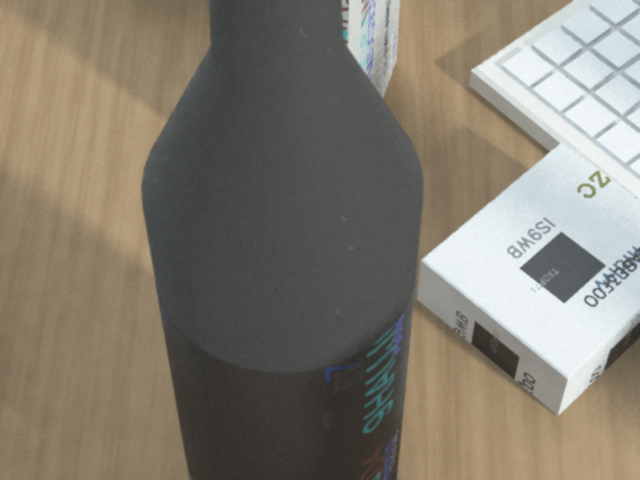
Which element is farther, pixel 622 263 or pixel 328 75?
pixel 622 263

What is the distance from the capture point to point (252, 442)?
42.9 centimetres

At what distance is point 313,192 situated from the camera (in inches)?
13.71

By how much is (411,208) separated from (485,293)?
7.22 inches

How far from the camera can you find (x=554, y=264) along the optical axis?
1.834 feet

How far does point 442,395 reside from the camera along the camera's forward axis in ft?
1.834

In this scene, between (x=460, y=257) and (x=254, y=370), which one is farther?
(x=460, y=257)

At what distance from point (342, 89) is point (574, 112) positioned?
0.299 meters

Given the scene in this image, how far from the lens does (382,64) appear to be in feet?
2.041

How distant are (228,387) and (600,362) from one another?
19.7cm

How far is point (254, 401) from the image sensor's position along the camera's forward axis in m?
0.408

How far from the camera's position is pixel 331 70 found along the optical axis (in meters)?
0.335

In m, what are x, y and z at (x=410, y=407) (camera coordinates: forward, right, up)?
(0.556, 0.035, -0.065)

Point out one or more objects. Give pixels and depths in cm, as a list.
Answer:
- box (544, 277): 55.5 cm

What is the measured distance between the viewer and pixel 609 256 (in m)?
0.561

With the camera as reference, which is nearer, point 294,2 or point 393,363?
point 294,2

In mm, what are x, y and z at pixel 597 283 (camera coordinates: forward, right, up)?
(554, 107, -17)

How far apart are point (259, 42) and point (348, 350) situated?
106 millimetres
